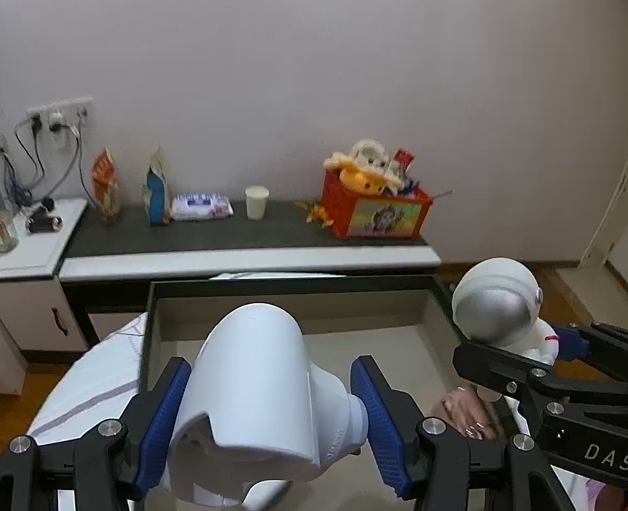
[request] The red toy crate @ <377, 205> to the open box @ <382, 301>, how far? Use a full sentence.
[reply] The vector from the red toy crate @ <377, 205> to the open box @ <382, 301> has a length of 28.2 in.
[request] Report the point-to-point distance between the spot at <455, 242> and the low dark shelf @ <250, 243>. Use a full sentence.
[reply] The 3D distance between the spot at <455, 242> and the low dark shelf @ <250, 243> comes to 45.1 in.
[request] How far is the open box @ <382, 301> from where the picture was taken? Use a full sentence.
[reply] The open box @ <382, 301> sits 12.9 in from the camera.
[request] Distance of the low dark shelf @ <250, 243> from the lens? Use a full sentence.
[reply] The estimated depth of the low dark shelf @ <250, 243> from the camera is 36.8 in.
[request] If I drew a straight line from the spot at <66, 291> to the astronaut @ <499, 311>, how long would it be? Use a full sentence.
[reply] The straight-line distance between the spot at <66, 291> and the astronaut @ <499, 311> is 37.5 in.
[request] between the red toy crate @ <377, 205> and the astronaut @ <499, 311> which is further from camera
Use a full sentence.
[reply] Comparing the red toy crate @ <377, 205> with the astronaut @ <499, 311>, the object at greater depth is the red toy crate.
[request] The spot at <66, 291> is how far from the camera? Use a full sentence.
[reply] The spot at <66, 291> is at a depth of 27.7 in.
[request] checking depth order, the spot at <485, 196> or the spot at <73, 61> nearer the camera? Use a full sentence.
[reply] Between the spot at <485, 196> and the spot at <73, 61>, the lens is nearest to the spot at <73, 61>.
